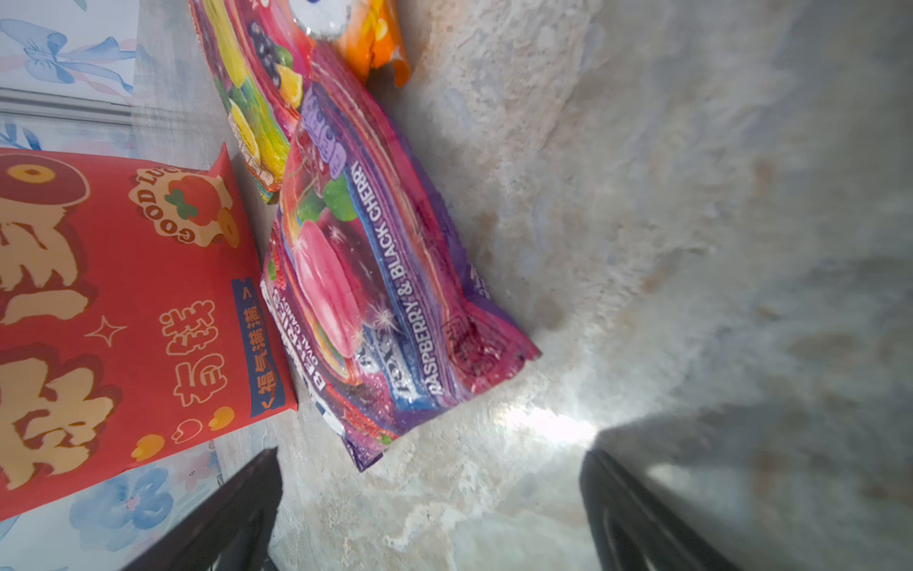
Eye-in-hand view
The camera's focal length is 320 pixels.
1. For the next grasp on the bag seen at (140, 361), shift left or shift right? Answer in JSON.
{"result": "left"}
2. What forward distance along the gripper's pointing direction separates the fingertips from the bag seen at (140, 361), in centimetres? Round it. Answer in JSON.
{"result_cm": 8}
